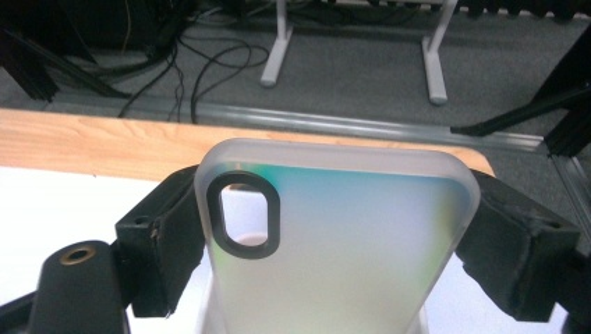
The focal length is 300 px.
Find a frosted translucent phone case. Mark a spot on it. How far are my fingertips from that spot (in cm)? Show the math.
Where the fingertips would meet: pixel (318, 183), depth ~ 11.2 cm
Frosted translucent phone case: pixel (372, 206), depth ~ 7.3 cm
Forward = object depth - fingertip depth = 7.3 - 11.2 = -3.9 cm
Right of the fingertips ~ 1.0 cm
Down from the fingertips ~ 0.3 cm
Total distance = sqrt(forward**2 + right**2 + down**2) = sqrt((-3.9)**2 + 1.0**2 + 0.3**2) = 4.0 cm
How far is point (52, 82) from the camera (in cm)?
130.5
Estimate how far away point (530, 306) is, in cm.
6.8
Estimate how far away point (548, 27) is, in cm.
169.6
